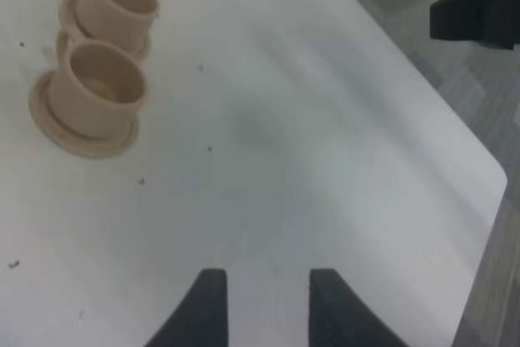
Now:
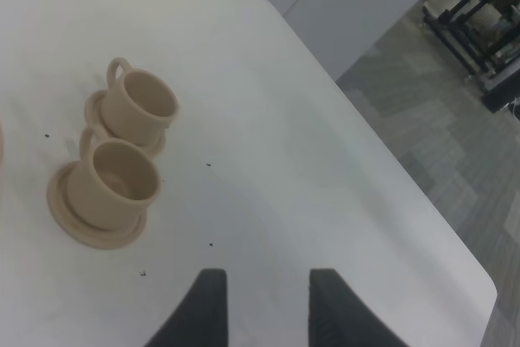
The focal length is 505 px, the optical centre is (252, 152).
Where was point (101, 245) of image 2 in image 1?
[94, 154]
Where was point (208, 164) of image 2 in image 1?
[199, 67]
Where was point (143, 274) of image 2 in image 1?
[141, 180]
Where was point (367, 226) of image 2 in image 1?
[372, 120]
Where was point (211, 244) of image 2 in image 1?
[208, 149]
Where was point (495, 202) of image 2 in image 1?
[504, 95]
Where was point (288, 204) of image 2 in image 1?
[289, 103]
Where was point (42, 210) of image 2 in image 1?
[27, 122]
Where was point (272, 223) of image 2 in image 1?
[273, 124]
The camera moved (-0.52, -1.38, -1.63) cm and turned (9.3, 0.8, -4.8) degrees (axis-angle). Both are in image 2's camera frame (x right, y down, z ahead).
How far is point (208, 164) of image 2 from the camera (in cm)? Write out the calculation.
Match in image 1: (199, 67)
Lens distortion: small
Without the rotation = (199, 67) rotated by (-9.3, -0.8, 4.8) degrees = (196, 145)
Parallax in y = 145 - 164 = -19 px
Pixels from centre = 145 - 152 = -7 px
Depth = (focal length * move down - pixels from centre * move ahead) / parallax = (505 * (-1.38) - (-7) * (-1.63)) / (-19) = (-696.9 - 11.41) / (-19) = -708.31 / (-19) = 37.3 cm
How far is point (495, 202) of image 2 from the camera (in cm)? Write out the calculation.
Match in image 1: (504, 95)
Lens distortion: small
Without the rotation = (504, 95) rotated by (-9.3, -0.8, 4.8) degrees = (495, 198)
Parallax in y = 198 - 202 = -4 px, too small to triangulate
Depth by eye ≈ 221.4 cm
